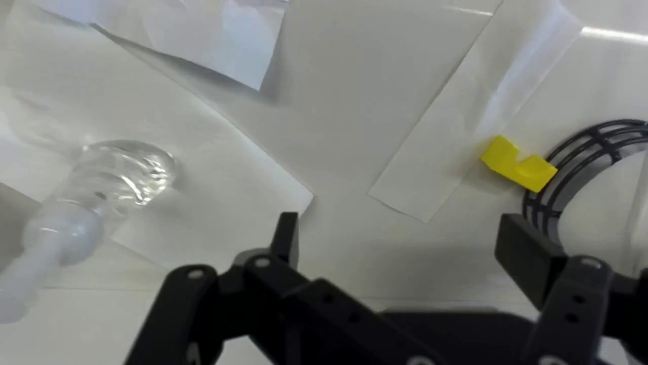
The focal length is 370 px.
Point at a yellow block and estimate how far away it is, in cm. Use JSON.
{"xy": [532, 173], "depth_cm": 36.2}
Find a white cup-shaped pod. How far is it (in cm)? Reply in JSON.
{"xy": [122, 173], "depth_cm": 31.0}
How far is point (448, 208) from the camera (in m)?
0.405
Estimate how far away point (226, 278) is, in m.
0.115
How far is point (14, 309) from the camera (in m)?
0.205
